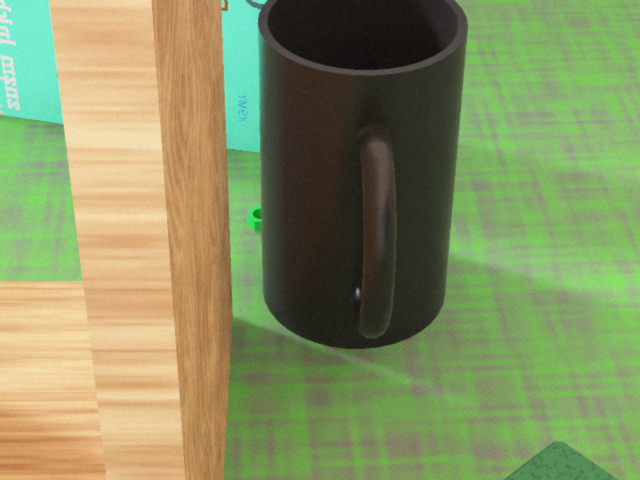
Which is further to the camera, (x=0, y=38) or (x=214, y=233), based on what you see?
(x=0, y=38)

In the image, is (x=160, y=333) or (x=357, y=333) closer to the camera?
(x=160, y=333)

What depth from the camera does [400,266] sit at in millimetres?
465

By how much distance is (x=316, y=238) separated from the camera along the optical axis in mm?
458

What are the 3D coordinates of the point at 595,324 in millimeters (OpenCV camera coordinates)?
(98, 30, 495)

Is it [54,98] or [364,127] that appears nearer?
[364,127]

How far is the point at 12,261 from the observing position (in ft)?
1.706

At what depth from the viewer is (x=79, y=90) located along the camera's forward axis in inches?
9.23

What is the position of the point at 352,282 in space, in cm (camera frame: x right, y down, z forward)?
(1.1, 1.4, 46.6)

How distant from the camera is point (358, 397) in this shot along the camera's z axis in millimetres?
465

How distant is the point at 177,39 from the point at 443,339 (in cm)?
24.0

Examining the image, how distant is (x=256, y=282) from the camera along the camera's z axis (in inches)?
20.15

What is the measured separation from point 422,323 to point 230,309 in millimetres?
68

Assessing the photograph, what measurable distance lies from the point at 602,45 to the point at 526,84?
0.053m

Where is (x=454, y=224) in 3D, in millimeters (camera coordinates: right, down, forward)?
(52, -6, 541)

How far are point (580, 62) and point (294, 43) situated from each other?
0.691ft

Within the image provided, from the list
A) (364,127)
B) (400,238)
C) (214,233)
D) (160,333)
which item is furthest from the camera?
(400,238)

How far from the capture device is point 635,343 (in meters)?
0.488

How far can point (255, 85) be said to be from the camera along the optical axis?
1.827 ft

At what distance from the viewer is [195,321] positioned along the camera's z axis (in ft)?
1.050

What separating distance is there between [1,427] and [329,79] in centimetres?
14.6

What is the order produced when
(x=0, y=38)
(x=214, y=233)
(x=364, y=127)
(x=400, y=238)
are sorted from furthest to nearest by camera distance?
(x=0, y=38)
(x=400, y=238)
(x=364, y=127)
(x=214, y=233)

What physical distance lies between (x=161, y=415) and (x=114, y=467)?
1.9 cm
